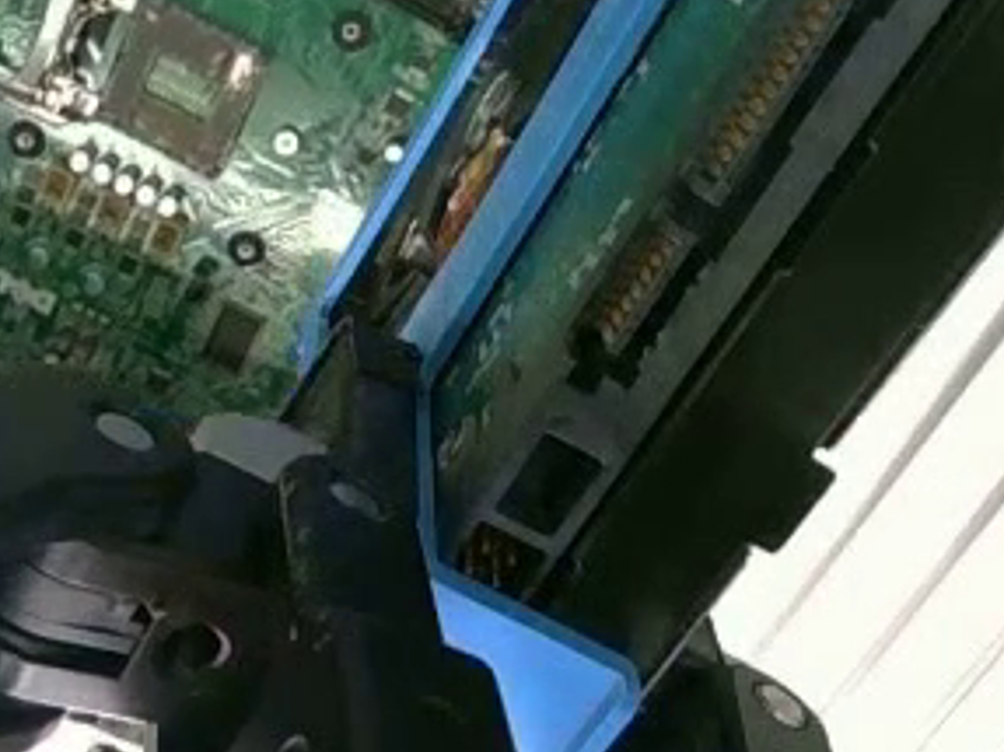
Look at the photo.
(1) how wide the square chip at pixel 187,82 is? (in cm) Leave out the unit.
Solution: 4.0
